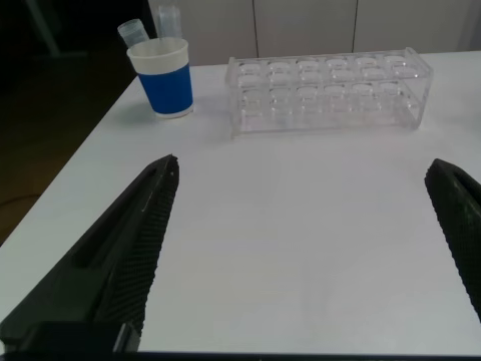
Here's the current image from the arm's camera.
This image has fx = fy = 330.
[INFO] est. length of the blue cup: 10.6 cm
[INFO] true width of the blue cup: 6.3 cm
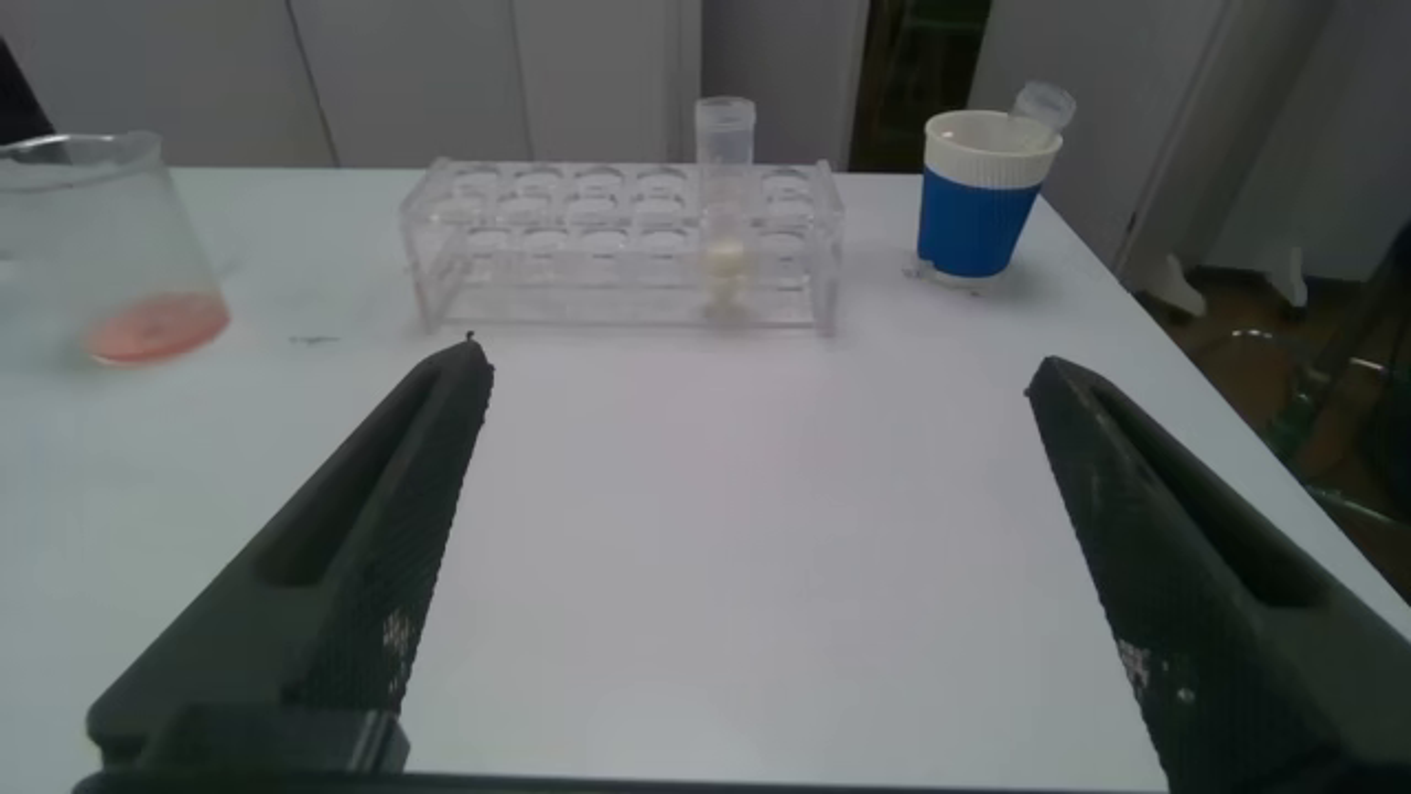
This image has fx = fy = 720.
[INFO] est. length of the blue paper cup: 10.4 cm
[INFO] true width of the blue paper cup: 6.5 cm
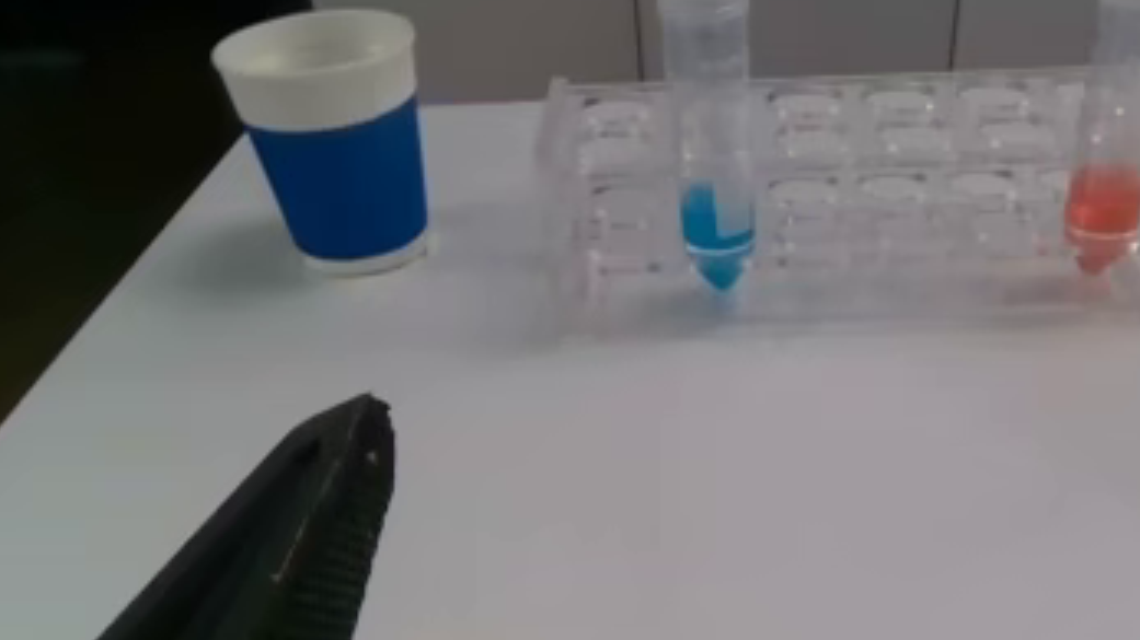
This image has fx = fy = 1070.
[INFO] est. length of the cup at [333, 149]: 10.7 cm
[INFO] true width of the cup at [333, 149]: 6.3 cm
